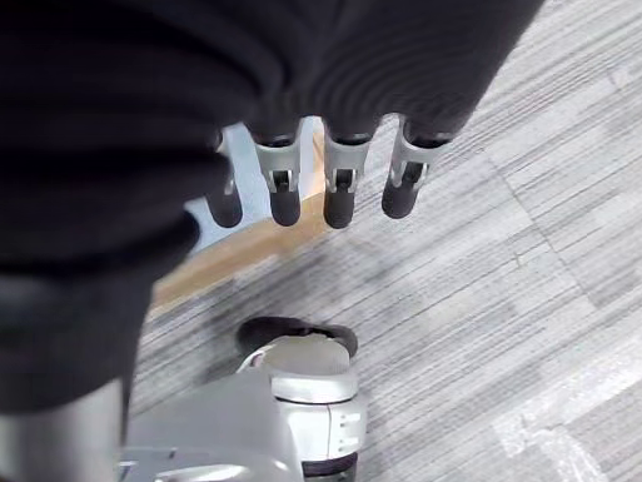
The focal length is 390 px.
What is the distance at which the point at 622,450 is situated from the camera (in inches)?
21.50

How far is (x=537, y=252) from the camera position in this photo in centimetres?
57.7

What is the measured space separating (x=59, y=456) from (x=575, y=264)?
64.1cm

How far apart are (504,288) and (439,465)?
0.871 ft

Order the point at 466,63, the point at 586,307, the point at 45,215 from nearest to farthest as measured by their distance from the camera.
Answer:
the point at 45,215 < the point at 466,63 < the point at 586,307

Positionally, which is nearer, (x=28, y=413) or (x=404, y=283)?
(x=28, y=413)

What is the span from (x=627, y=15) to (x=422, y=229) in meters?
0.404

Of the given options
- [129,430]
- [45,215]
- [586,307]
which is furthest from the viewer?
[586,307]

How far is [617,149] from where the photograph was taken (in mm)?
574

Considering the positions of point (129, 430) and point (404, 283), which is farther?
point (404, 283)

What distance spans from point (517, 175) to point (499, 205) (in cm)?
4.8

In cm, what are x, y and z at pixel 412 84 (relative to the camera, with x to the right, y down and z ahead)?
(1.8, -3.1, 8.0)

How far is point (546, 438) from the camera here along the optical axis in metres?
0.556

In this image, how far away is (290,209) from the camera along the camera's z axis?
0.692 feet

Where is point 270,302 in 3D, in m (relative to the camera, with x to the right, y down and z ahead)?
(-0.077, 0.095, 0.598)

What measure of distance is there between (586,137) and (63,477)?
68.3cm

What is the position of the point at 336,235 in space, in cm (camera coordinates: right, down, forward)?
(2.2, -0.7, 59.9)

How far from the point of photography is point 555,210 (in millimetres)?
578

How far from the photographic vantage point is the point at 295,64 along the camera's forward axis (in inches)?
2.52

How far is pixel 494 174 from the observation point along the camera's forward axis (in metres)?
0.588

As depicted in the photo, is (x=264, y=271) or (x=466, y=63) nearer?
(x=466, y=63)

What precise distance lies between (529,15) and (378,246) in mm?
531

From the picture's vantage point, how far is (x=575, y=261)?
0.571m
